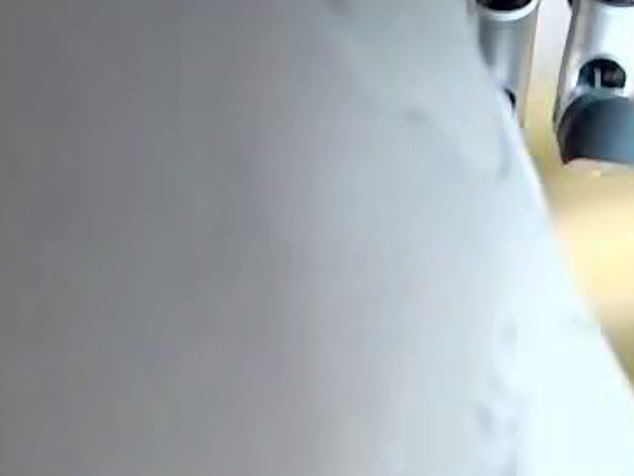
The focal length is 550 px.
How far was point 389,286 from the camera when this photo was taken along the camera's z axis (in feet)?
0.161

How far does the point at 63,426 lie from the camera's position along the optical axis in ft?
0.133

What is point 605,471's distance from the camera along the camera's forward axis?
2.20 inches

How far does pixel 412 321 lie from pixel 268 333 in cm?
1.4

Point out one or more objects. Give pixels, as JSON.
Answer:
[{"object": "grey slipper", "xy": [195, 249]}]

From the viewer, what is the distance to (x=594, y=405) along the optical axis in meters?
0.058

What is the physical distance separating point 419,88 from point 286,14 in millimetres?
16

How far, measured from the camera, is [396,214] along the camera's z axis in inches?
2.02

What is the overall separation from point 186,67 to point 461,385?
0.037 m

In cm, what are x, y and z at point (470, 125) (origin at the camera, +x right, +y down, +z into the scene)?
(1.7, -1.3, 5.9)

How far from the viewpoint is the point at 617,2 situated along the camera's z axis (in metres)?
0.098

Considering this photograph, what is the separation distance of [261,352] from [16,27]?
3.0 centimetres

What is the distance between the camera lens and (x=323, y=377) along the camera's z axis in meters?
0.045

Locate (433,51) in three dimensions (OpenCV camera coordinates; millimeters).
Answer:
(13, -20, 58)

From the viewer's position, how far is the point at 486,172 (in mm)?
59
